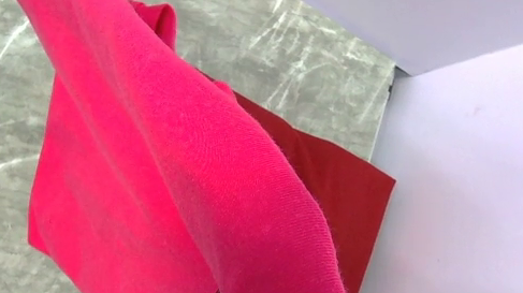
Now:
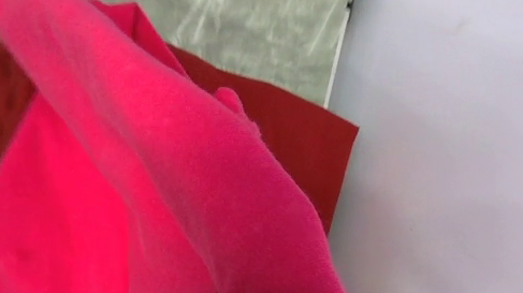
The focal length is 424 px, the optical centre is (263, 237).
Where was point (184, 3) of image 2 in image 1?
[274, 80]
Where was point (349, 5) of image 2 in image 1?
[389, 89]
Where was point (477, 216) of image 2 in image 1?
[490, 249]
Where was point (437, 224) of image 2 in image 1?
[458, 256]
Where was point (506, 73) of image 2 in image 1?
[512, 146]
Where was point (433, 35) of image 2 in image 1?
[456, 116]
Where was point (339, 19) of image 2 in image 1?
[383, 98]
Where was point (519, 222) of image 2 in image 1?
[522, 254]
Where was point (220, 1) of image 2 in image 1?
[299, 80]
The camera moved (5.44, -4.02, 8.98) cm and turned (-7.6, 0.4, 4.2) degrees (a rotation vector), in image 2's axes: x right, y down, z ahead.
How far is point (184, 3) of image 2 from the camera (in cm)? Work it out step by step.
Same point in image 1: (274, 80)
Lens distortion: small
Without the rotation = (274, 80) rotated by (7.6, -0.4, -4.2) degrees = (257, 12)
Shift in x = 257 - 184 = 73 px
Pixels from centre = 257 - 263 = -6 px
Depth = (focal length × move right - pixels from centre × move ahead) / shift = (424 × 5.44 - (-6) × 8.98) / 73 = (2306.56 - (-53.88)) / 73 = 2360.44 / 73 = 32.3 cm
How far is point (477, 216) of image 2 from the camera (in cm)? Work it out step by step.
Same point in image 1: (490, 249)
Lens distortion: small
Without the rotation = (490, 249) rotated by (7.6, -0.4, -4.2) degrees = (486, 176)
Shift in y = 176 - 216 = -40 px
Pixels from centre = 176 - 237 = -61 px
Depth = (focal length × move down - pixels from centre × move ahead) / shift = (424 × (-4.02) - (-61) × 8.98) / (-40) = (-1704.48 - (-547.78)) / (-40) = -1156.7 / (-40) = 28.9 cm
